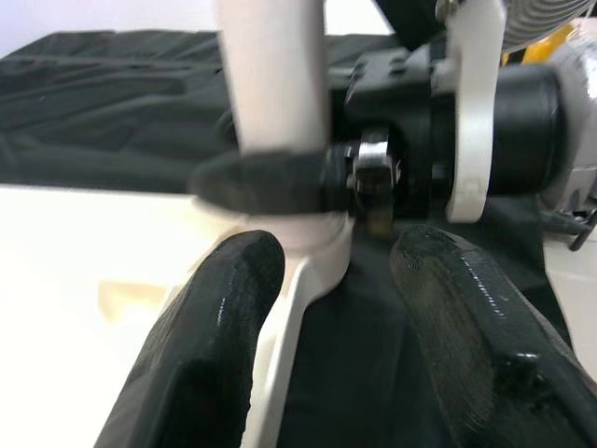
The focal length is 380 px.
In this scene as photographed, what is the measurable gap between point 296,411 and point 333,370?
26 mm

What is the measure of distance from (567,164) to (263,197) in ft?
0.321

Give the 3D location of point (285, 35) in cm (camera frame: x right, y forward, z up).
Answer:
(-0.5, 12.9, 6.5)

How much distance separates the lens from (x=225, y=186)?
0.445 ft

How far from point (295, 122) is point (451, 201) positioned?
0.202 ft

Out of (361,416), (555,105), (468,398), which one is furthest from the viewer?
(361,416)

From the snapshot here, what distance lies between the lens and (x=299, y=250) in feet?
0.613

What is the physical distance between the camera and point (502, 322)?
59 mm

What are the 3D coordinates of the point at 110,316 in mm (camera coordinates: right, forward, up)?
(-105, 208, -51)

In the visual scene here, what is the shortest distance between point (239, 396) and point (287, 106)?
10.2cm

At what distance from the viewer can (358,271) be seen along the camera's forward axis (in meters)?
0.227

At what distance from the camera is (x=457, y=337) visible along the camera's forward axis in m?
0.066

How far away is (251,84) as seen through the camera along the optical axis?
0.137 m

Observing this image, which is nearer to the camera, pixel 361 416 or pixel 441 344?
pixel 441 344

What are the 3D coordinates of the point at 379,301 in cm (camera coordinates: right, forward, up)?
(4.4, 21.1, -4.3)

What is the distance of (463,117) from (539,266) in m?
0.158

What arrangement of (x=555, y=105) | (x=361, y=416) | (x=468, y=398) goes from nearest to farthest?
1. (x=468, y=398)
2. (x=555, y=105)
3. (x=361, y=416)

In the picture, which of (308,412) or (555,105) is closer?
(555,105)

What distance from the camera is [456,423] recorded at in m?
0.067

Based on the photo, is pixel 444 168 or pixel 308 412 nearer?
pixel 444 168

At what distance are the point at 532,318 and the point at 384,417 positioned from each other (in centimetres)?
13.0

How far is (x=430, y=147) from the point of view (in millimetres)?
116

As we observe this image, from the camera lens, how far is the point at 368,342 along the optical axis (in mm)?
194
